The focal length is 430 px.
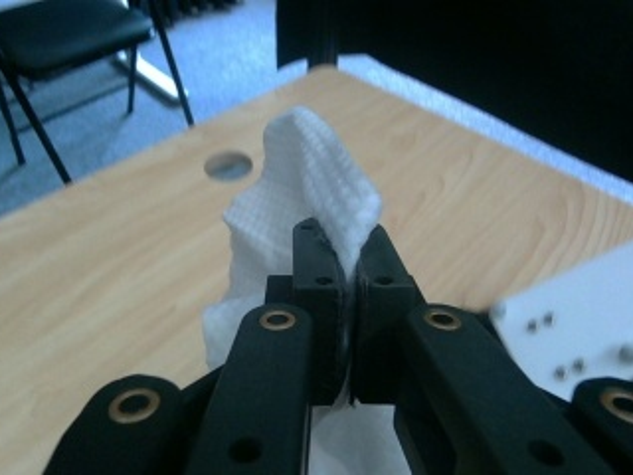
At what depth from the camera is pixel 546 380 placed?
0.172m

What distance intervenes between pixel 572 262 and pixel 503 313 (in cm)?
23.9

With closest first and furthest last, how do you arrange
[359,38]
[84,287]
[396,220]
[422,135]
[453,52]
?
[84,287]
[396,220]
[422,135]
[453,52]
[359,38]

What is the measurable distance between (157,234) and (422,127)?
0.321m

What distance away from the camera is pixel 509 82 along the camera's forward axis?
3.712 ft

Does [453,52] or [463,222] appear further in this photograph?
[453,52]

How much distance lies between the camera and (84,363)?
28.7 cm

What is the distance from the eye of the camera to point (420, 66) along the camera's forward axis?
4.142 ft

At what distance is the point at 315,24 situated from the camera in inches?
49.46

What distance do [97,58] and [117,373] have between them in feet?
3.081

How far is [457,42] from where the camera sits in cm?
115.4

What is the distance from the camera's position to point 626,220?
0.419m

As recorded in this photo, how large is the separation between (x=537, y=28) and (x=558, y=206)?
2.696 ft

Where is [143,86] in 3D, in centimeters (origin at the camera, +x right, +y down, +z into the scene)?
(-68.2, -59.5, 165.1)

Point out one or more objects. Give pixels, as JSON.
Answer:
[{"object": "white tissue", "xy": [311, 169]}]

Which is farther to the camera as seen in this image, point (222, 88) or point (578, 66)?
point (222, 88)

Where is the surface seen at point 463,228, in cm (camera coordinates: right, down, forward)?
(13.4, -0.8, 39.9)

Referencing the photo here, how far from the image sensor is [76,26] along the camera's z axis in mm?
980
